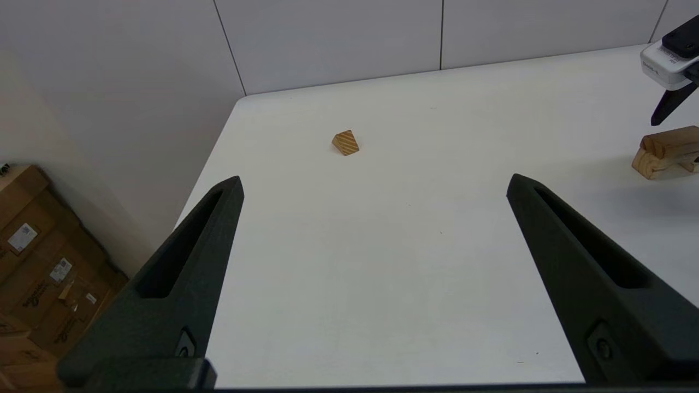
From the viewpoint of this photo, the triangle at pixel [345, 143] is 51.5 centimetres away.
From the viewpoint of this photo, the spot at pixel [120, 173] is 82.7 centimetres away.
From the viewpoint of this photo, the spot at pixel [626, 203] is 38.4 centimetres away.
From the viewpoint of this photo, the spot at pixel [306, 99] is 66.4 centimetres away.
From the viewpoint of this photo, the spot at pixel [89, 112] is 71.8 centimetres away.
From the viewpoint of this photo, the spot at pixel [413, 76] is 68.9 centimetres away.
